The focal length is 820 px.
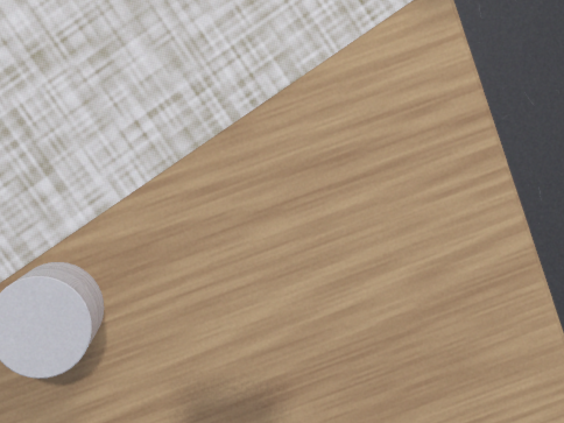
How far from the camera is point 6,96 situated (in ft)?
0.91

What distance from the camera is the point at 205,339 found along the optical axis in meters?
0.29

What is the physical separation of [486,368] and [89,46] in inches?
7.15

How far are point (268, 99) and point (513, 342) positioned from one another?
0.407ft

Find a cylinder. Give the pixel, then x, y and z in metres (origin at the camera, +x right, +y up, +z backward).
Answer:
(46, 319), at (-0.073, -0.033, -0.249)

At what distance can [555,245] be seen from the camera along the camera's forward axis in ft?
3.93

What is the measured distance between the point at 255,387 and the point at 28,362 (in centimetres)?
8.3

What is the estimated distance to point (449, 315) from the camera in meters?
0.30

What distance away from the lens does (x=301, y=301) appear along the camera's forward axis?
29.2 cm

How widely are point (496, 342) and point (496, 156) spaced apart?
6.7cm

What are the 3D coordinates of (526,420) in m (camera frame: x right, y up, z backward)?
(0.089, -0.076, -0.303)

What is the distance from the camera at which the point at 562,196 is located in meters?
1.19

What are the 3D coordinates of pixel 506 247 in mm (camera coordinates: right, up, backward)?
(80, -13, -298)

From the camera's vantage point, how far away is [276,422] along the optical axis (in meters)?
0.29

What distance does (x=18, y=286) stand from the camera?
247 mm
